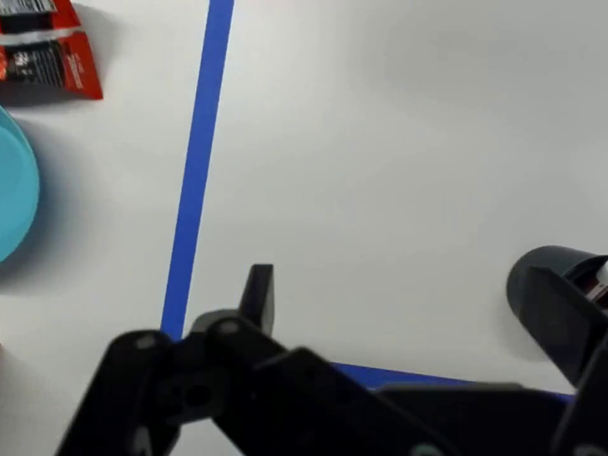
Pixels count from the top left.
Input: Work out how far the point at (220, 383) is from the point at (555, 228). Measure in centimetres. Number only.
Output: 49
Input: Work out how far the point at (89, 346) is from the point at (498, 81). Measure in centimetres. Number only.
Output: 51
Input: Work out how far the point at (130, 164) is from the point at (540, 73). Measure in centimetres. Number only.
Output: 43
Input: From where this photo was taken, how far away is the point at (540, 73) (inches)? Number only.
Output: 19
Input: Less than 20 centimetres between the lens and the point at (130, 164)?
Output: No
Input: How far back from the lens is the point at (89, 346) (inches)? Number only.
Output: 19
